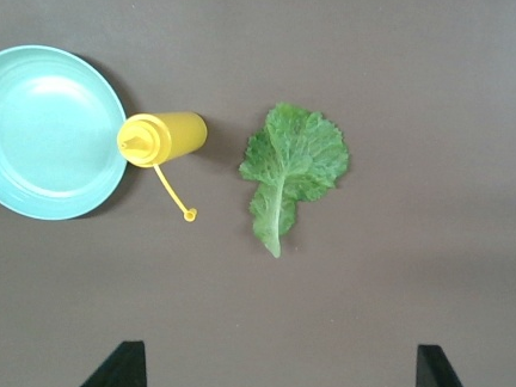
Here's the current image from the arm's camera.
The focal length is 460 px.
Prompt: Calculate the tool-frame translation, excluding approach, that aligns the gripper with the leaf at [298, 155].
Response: 7 millimeters left, then 53 millimeters up

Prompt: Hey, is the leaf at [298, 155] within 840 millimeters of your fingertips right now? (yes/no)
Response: yes

